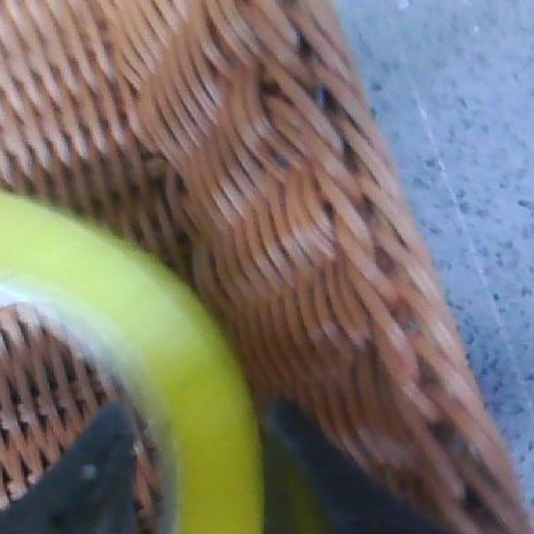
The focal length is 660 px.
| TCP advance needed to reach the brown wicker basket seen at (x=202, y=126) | 6.2 cm |
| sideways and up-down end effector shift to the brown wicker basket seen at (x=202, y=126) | 0.3 cm to the right; 5.4 cm up |
